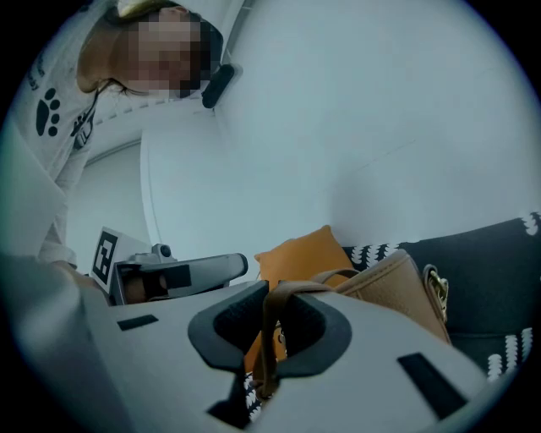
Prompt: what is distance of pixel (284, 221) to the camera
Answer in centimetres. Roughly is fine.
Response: 88 centimetres.

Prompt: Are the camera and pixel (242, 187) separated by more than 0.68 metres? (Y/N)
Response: Y.

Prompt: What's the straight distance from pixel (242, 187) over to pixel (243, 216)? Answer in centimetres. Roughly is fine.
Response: 33 centimetres.

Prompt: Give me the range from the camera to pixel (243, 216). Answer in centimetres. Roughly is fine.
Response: 141 centimetres.

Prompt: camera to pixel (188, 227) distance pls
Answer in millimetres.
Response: 1163 millimetres.

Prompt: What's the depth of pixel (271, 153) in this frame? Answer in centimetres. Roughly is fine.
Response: 81 centimetres.

